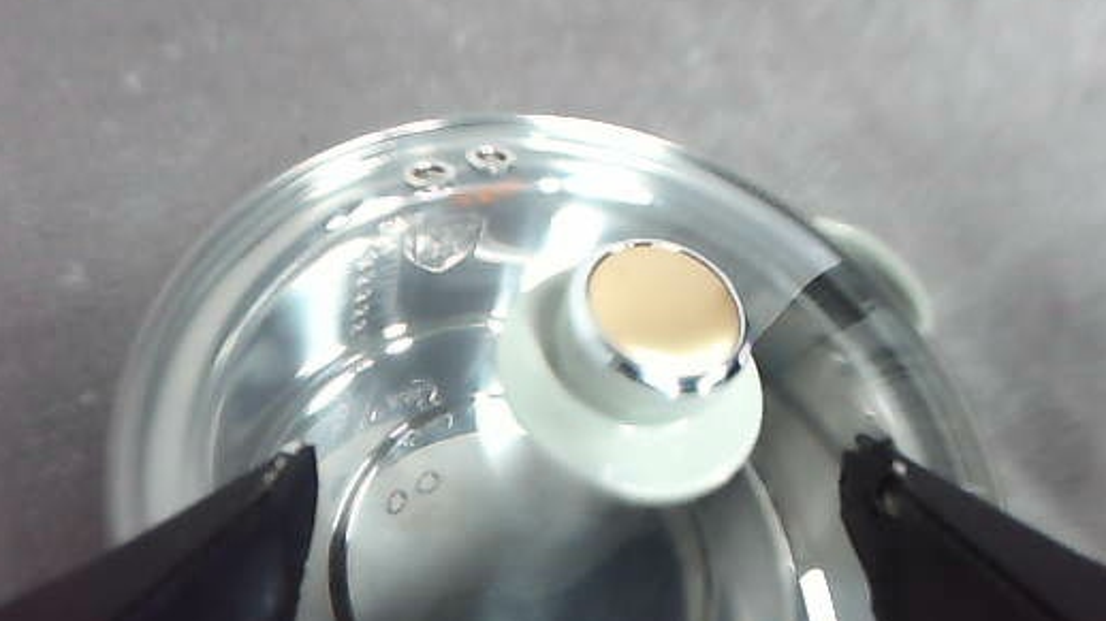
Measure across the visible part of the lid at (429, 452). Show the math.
True size: about 24.5 cm
Edge pixels: (112, 452), (976, 452)
Size in pixels = 976 - 112 = 864 px
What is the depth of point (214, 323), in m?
0.27
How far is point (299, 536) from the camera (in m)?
0.12
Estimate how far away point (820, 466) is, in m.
0.34
